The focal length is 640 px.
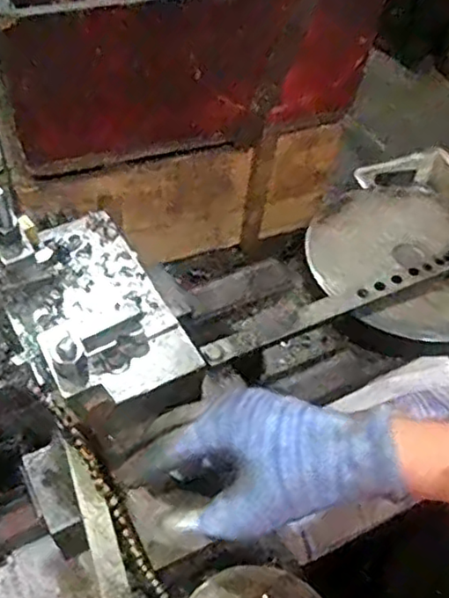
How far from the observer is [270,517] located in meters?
0.34

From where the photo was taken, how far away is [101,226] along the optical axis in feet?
1.75

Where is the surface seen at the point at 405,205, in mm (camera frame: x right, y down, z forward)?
(177, -92, 664)

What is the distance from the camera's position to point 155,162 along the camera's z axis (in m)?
0.65

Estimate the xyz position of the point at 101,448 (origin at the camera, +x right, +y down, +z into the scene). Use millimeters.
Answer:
(-88, 108, 448)

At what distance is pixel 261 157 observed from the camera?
69.9cm

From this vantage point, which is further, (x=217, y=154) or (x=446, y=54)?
(x=446, y=54)

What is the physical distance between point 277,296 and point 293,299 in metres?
0.02

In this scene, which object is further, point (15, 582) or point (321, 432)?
point (15, 582)

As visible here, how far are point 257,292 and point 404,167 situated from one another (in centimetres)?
36.6

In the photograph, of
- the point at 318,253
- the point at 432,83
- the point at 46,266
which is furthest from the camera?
the point at 432,83

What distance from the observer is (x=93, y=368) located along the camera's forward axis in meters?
0.45

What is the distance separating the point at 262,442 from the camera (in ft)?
1.14

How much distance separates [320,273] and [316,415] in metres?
0.25

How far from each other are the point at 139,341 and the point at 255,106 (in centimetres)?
30.0

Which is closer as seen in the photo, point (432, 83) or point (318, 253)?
point (318, 253)

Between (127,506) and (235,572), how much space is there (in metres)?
0.08

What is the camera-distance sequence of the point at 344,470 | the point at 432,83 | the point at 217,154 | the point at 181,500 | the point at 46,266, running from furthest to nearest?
1. the point at 432,83
2. the point at 217,154
3. the point at 46,266
4. the point at 181,500
5. the point at 344,470

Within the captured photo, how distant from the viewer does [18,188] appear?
617mm

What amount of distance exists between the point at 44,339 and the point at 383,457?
21.9 centimetres

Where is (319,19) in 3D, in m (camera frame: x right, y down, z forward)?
(0.082, -0.247, 0.593)

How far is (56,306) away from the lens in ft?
1.57

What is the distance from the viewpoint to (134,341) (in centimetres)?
46.0
